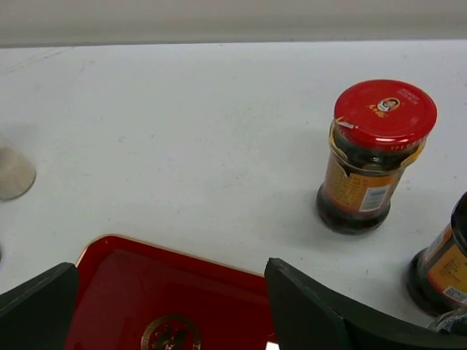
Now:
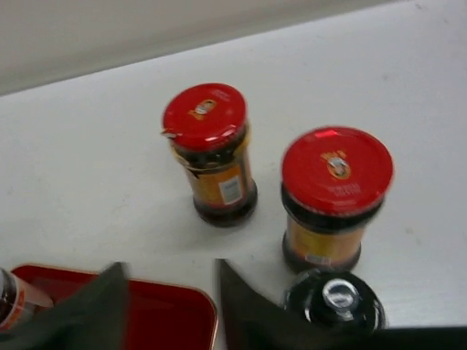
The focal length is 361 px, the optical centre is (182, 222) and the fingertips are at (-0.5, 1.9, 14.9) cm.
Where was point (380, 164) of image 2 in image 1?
out of view
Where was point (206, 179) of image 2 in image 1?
[357, 180]
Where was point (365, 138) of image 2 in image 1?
out of view
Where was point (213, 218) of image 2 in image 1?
[337, 221]
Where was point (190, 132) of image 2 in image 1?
[365, 126]
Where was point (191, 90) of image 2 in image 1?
[375, 82]
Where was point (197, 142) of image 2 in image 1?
[369, 139]
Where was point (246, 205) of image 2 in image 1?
[376, 217]
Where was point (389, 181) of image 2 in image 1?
out of view
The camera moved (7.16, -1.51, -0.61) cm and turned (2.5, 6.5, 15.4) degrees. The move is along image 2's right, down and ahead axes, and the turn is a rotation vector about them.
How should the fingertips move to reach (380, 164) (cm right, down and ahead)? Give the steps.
Match in image 1: out of view, so can't triangulate
Depth by eye ≈ 21.5 cm
Right of the camera = (x − centre x) × depth / focal length = (380 − 182) × 21.5 / 361 = 11.8 cm
Down from the camera = (y − centre y) × depth / focal length = (164 − 222) × 21.5 / 361 = -3.5 cm
Offset = (right, down, depth) − fingertips = (11.8, -3.5, 21.5) − (-0.5, 1.9, 14.9) = (12.3, -5.4, 6.6) cm
Between the fingers? no
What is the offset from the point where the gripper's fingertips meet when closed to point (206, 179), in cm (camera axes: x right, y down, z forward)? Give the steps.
Match in image 1: (357, 180)
Lens distortion: small
Corrected for the turn = (357, 180) rotated by (-2.5, -6.5, -15.4) degrees = (294, 160)
Disparity in x = 294 − 206 = 88 px
Pixels from centre = 294 − 182 = 112 px
Depth = (focal length × move right − pixels from centre × move ahead) / disparity = (361 × 7.16 − 112 × (-0.61)) / 88 = (2584.76 − (-68.32)) / 88 = 2653.08 / 88 = 30.1 cm
Right of the camera = (x − centre x) × depth / focal length = (206 − 182) × 30.1 / 361 = 2.0 cm
Down from the camera = (y − centre y) × depth / focal length = (179 − 222) × 30.1 / 361 = -3.6 cm
Offset = (right, down, depth) − fingertips = (2.0, -3.6, 30.1) − (-0.5, 1.9, 14.9) = (2.5, -5.5, 15.2) cm
Between the fingers? no
